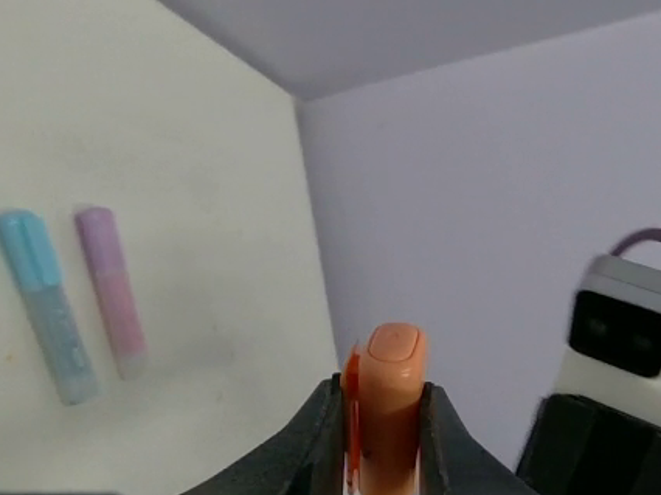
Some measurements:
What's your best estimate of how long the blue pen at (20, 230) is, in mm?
Along its longest axis, the blue pen at (20, 230) measures 119 millimeters.
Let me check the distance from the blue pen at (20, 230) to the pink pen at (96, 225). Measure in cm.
distance from the blue pen at (20, 230) to the pink pen at (96, 225) is roughly 5.9 centimeters
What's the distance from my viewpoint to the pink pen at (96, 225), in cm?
In camera coordinates, the pink pen at (96, 225) has a depth of 39.9 centimeters.
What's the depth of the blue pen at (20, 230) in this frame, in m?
The blue pen at (20, 230) has a depth from the camera of 0.343 meters.
